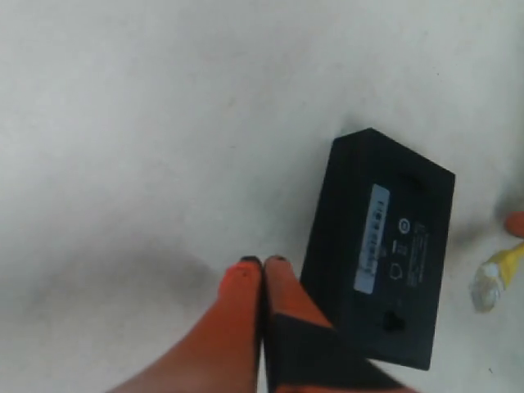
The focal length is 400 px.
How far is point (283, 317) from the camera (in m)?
0.084
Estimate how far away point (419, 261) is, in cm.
14.9
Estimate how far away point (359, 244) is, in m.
0.136
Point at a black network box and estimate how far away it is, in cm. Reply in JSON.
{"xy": [373, 264], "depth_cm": 13.8}
